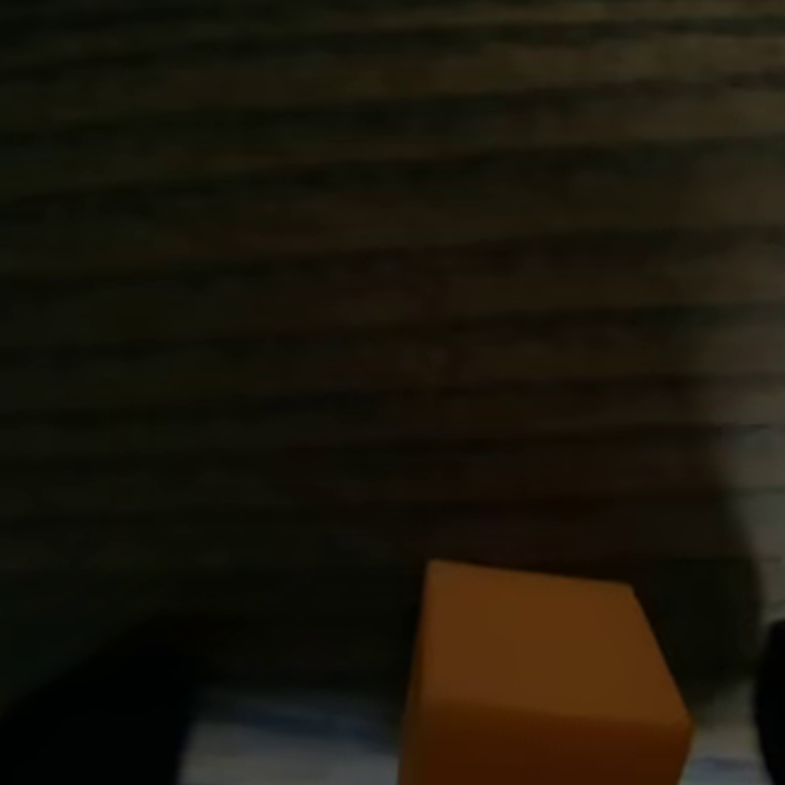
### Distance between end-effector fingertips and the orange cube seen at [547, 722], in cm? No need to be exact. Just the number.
3

